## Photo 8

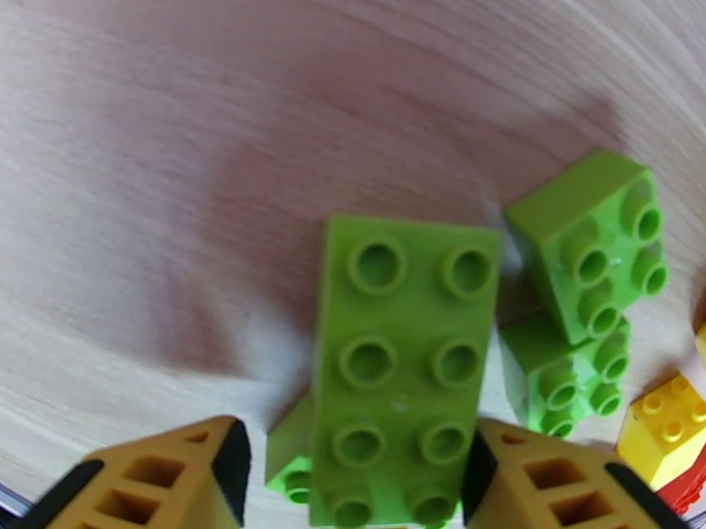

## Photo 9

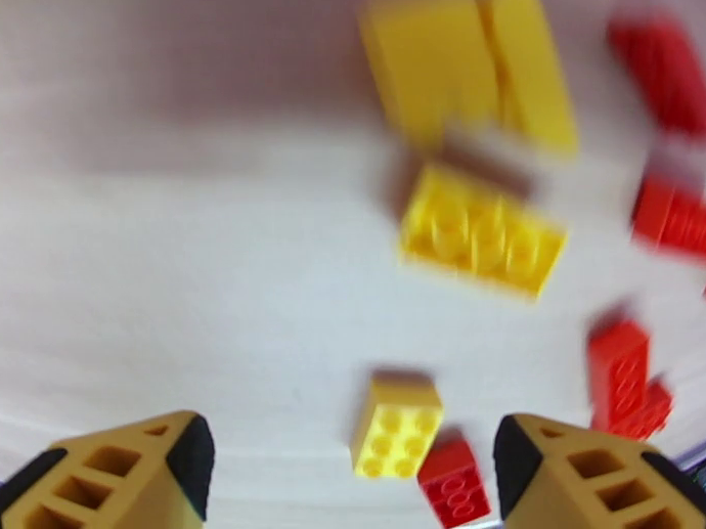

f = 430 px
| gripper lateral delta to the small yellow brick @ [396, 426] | 0.018 m right |
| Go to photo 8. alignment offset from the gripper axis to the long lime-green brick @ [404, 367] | 0.007 m right and 0.030 m up |
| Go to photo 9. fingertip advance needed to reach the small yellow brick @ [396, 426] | 0.055 m |
